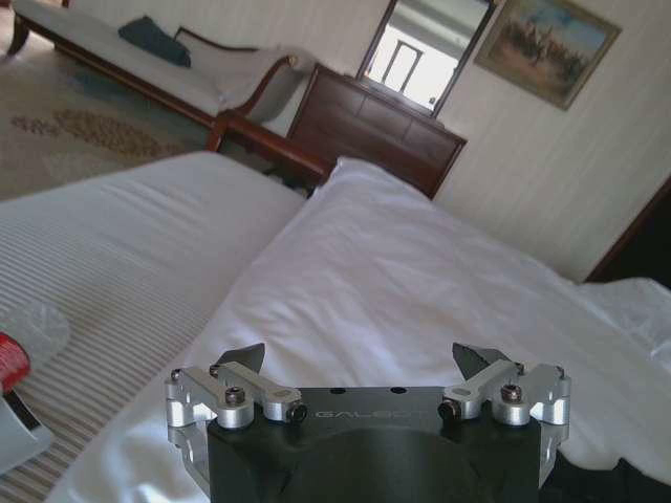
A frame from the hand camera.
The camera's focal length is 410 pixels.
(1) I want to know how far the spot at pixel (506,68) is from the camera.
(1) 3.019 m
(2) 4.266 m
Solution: 1
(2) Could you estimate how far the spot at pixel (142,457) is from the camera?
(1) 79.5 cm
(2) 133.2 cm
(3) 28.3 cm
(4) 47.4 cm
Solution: 3
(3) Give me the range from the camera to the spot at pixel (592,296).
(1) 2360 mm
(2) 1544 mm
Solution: 2
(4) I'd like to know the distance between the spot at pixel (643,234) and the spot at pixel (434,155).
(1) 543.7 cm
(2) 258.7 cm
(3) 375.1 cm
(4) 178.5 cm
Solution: 4
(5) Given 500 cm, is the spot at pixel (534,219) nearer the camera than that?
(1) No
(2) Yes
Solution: 2
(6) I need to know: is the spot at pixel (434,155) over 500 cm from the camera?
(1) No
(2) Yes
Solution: 1
